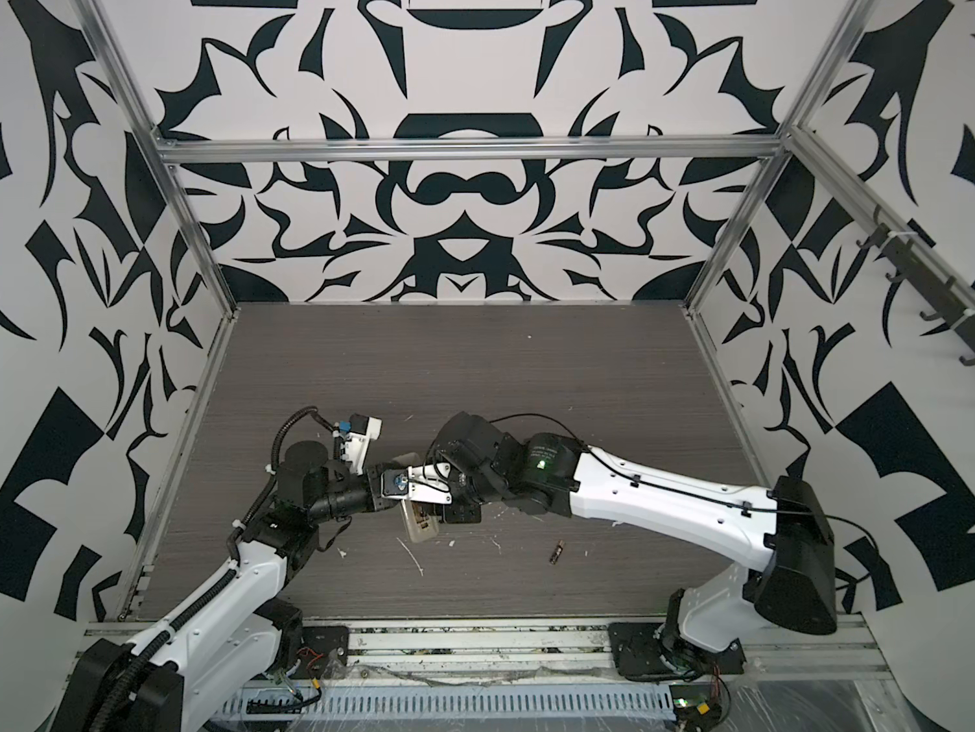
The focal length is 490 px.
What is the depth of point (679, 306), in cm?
125.5
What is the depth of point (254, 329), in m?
1.235
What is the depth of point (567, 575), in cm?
83.1
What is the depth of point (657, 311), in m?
1.237
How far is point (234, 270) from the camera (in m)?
1.188
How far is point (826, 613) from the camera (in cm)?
42.0
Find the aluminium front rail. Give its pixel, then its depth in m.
(736, 653), 0.749 m
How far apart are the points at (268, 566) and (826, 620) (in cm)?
55.5
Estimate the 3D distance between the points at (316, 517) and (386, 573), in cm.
23.0
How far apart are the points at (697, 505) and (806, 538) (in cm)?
12.0
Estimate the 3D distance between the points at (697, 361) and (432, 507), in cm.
79.7
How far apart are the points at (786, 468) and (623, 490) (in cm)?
68.4
